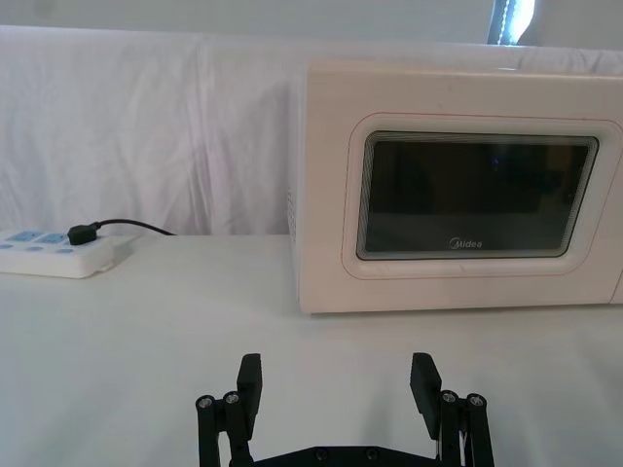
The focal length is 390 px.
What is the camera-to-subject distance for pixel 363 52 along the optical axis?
610mm

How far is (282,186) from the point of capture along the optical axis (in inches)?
26.71

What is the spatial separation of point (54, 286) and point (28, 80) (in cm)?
34.1

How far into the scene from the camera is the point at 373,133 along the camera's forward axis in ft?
1.086

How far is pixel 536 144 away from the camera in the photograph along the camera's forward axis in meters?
0.355

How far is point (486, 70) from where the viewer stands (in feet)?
1.060

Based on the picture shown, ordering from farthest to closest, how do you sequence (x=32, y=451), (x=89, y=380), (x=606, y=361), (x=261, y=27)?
(x=261, y=27) → (x=606, y=361) → (x=89, y=380) → (x=32, y=451)

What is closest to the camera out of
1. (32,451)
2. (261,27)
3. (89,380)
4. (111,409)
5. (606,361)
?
(32,451)

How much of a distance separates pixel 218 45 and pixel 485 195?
45.7 centimetres

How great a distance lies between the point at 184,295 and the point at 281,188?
0.292m

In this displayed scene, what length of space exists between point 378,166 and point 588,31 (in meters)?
0.853

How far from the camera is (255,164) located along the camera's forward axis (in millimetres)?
659

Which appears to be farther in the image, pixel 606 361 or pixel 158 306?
pixel 158 306

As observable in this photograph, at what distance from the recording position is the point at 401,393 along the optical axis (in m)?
0.313

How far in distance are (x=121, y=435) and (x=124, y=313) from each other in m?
0.167

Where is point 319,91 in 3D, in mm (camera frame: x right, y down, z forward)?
(4, -114, 309)

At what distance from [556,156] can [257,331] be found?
0.335m

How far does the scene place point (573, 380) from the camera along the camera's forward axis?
332 millimetres

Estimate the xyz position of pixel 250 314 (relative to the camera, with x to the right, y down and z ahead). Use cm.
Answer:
(-6.8, 8.7, 41.5)

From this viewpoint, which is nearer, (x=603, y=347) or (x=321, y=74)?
(x=321, y=74)

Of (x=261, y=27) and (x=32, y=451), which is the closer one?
(x=32, y=451)

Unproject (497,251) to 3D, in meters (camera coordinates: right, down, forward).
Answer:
(0.190, 0.018, 0.398)

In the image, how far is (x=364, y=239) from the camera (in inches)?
14.70
